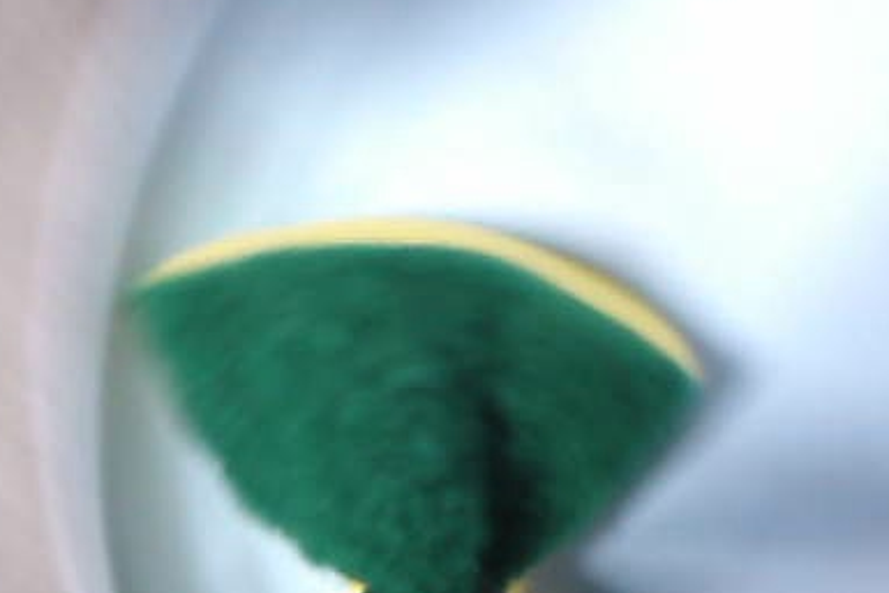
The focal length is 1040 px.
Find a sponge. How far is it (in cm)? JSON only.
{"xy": [426, 395], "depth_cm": 15.6}
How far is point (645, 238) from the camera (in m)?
0.182
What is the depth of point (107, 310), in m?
0.213
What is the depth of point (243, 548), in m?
0.227
